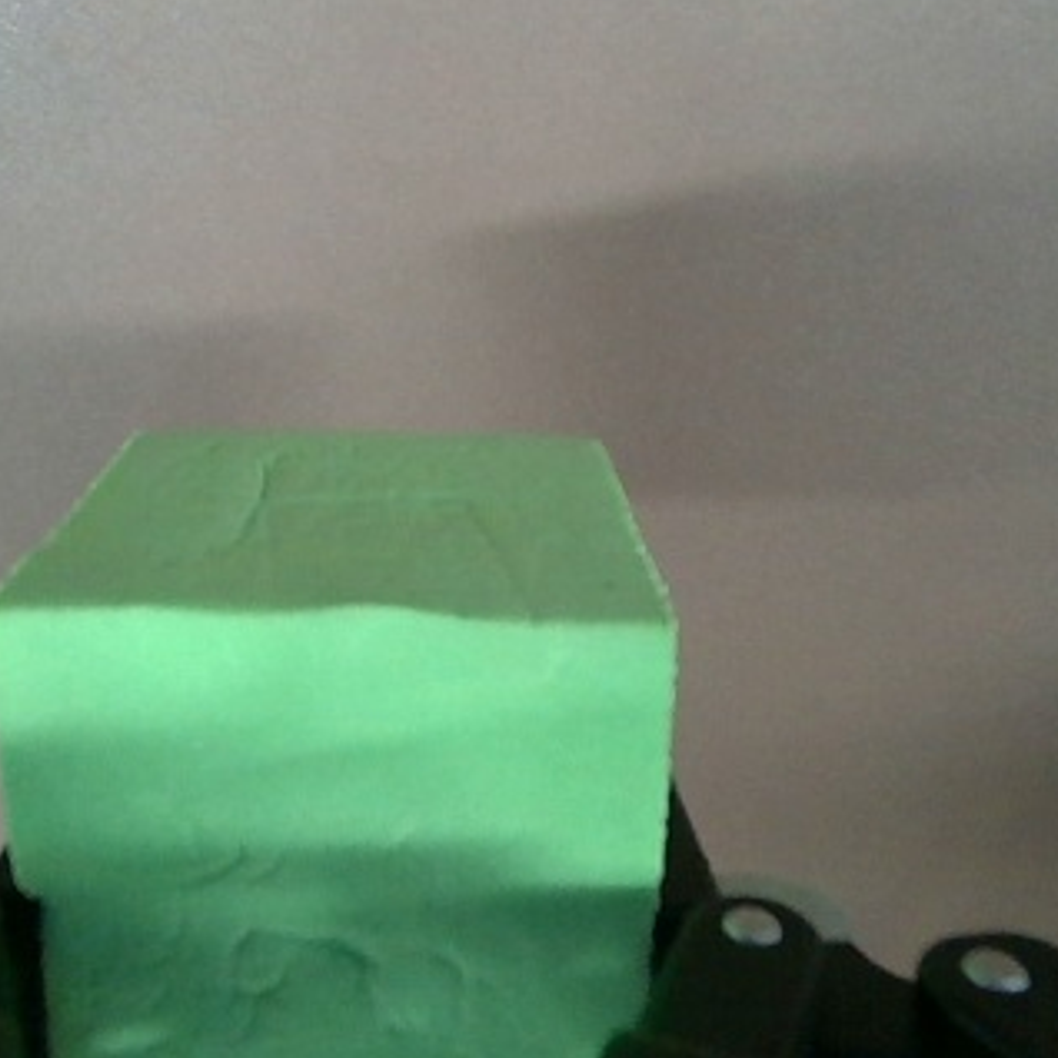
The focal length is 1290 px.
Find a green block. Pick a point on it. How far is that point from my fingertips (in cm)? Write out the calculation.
Where the fingertips would meet: pixel (372, 840), depth ≈ 16.4 cm
Green block: pixel (327, 690), depth ≈ 10.9 cm
Ahead = object depth - fingertip depth = 10.9 - 16.4 = -5.5 cm
Right of the fingertips ≈ 0.0 cm
Down from the fingertips ≈ -3.4 cm
Straight-line distance = √(ahead² + right² + down²) = √((-5.5)² + 0.0² + (-3.4)²) = 6.5 cm
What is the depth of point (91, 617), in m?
0.107
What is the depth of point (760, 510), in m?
0.284
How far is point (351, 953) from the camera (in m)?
0.116
